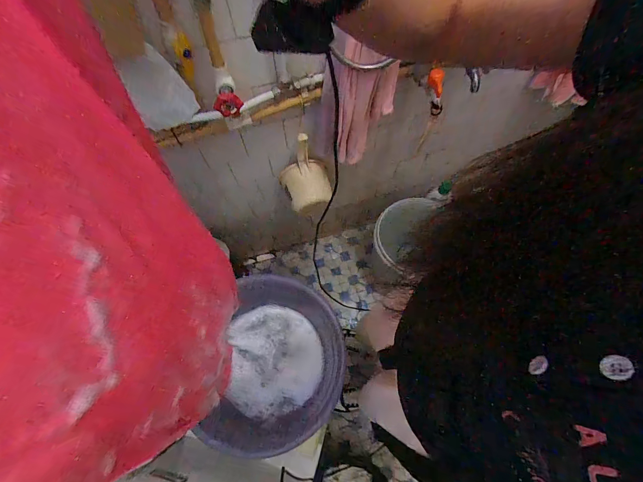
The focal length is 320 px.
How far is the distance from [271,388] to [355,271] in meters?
0.684

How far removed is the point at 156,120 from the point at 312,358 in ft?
2.305

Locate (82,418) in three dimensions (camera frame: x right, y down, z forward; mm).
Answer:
(-159, 118, 213)

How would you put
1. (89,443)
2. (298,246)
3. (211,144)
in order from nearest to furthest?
(89,443) < (211,144) < (298,246)

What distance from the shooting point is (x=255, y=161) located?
0.909 metres

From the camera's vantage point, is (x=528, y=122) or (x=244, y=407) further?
(x=528, y=122)

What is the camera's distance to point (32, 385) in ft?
0.584

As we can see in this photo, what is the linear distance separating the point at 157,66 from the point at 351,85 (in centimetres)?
34.7

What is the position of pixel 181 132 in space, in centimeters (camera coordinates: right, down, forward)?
(-29.5, -22.8, 67.7)

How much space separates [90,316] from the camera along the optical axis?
217mm

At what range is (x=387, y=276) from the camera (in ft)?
4.630

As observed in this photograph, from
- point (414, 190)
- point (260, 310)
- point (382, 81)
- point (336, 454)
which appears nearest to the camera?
point (382, 81)

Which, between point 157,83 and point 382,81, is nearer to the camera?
point 157,83

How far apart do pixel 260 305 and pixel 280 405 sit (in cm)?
27.2

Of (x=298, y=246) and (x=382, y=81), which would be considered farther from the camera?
(x=298, y=246)

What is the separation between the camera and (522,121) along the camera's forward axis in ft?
3.300

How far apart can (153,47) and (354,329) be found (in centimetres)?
113.2

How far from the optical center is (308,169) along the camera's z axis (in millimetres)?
919

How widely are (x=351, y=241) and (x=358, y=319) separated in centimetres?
36.1

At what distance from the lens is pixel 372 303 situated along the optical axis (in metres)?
1.386

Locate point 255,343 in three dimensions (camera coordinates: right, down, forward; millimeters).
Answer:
(-185, 290, 907)

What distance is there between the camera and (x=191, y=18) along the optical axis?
50.2 centimetres

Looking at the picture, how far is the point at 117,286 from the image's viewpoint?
0.244 m
